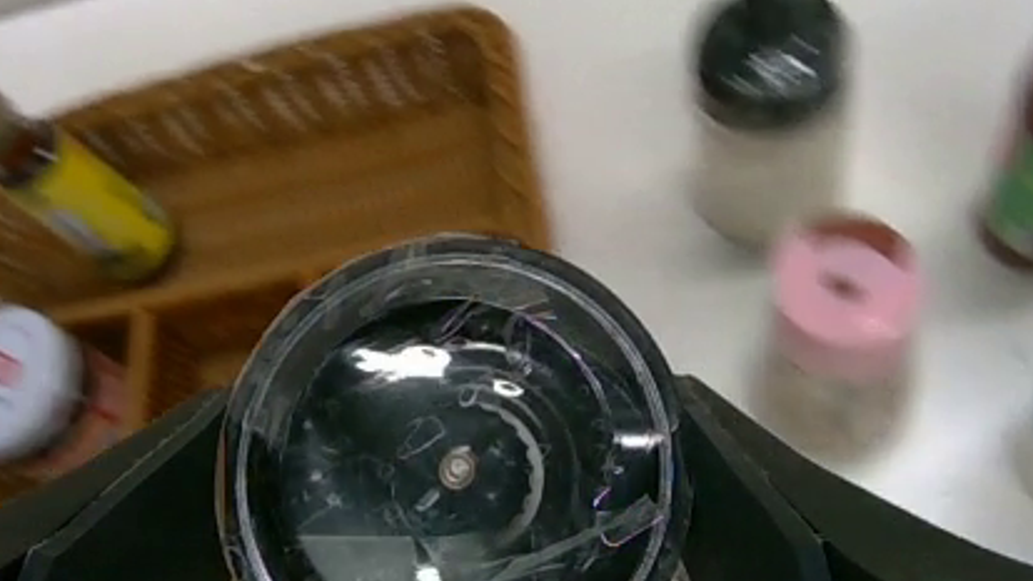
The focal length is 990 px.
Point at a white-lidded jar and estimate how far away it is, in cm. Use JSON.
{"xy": [28, 400], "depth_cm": 38.2}
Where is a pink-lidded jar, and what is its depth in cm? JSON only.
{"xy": [839, 357], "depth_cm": 31.2}
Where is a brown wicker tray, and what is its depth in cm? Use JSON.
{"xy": [295, 158], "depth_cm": 52.2}
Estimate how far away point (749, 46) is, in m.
0.35
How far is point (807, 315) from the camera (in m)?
0.31
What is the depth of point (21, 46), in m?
0.64
